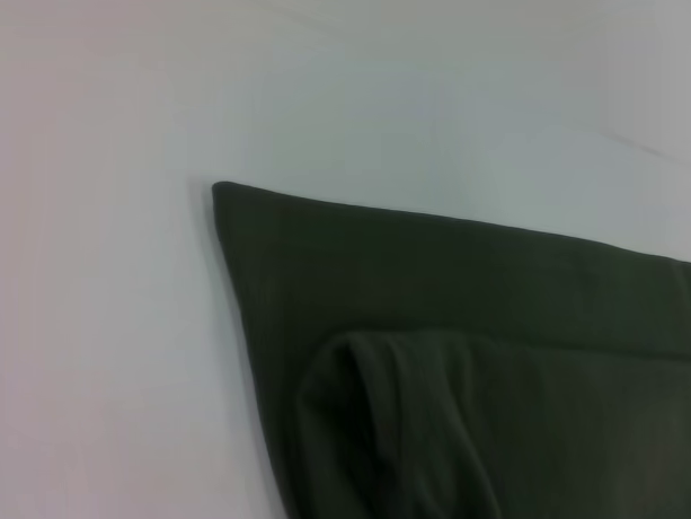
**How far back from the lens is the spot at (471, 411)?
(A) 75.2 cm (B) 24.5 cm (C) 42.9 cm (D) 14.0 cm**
B

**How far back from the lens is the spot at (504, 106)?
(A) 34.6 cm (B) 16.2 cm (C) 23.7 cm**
A

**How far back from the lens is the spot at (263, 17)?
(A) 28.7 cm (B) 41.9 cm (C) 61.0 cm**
A

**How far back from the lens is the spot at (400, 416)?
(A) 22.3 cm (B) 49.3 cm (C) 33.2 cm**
A

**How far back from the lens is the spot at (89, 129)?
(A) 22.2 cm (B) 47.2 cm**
A

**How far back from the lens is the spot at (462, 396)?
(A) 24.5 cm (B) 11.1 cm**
A

